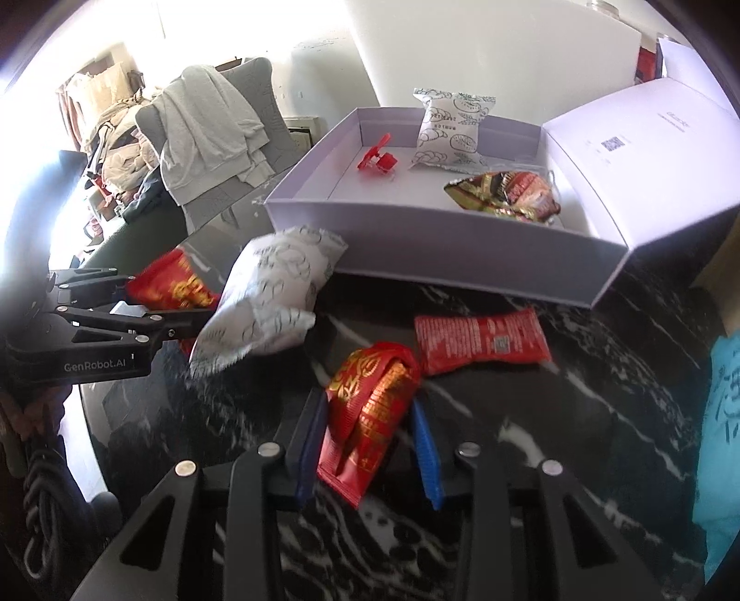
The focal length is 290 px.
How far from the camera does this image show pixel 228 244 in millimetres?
233

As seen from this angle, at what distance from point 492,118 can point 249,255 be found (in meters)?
0.29

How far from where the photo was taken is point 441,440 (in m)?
0.08

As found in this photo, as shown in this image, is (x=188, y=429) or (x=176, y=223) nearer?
(x=188, y=429)

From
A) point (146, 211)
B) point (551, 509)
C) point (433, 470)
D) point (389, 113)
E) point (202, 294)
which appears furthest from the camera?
point (146, 211)

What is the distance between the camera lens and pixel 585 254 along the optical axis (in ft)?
0.41

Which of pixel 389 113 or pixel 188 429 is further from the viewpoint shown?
pixel 389 113

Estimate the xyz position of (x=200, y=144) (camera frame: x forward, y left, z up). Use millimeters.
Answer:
(571, 459, 485)

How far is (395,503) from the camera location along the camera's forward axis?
11.1 centimetres

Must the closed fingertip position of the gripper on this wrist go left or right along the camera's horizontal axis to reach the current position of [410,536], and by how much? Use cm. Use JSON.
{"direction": "right", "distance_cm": 1.8}

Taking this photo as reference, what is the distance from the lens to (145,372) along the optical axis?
10.5 cm

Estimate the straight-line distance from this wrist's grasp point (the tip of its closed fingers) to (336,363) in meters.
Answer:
0.04

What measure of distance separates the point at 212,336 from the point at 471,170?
27.6cm

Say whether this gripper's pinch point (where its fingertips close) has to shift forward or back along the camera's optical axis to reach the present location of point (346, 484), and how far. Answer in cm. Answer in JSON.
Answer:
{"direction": "back", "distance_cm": 2.4}

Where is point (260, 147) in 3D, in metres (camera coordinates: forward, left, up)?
(0.690, 0.320, 0.515)

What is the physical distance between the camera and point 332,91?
62.1cm

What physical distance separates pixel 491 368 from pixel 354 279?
0.10 metres

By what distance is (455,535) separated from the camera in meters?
0.10

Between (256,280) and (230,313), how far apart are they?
2.0 cm

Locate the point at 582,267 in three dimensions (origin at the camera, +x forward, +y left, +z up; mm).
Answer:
(132, -129, 31)

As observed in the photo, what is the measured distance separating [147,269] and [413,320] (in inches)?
7.32

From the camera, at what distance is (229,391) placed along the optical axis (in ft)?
0.50

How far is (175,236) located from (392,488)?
92.7 cm

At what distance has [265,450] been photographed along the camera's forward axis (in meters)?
0.07

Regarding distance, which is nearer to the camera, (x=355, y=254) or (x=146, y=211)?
(x=355, y=254)

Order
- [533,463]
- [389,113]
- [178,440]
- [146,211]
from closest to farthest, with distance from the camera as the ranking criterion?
[533,463] < [178,440] < [389,113] < [146,211]

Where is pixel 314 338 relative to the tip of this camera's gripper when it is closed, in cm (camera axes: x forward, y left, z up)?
(3.7, 3.2, 2.6)
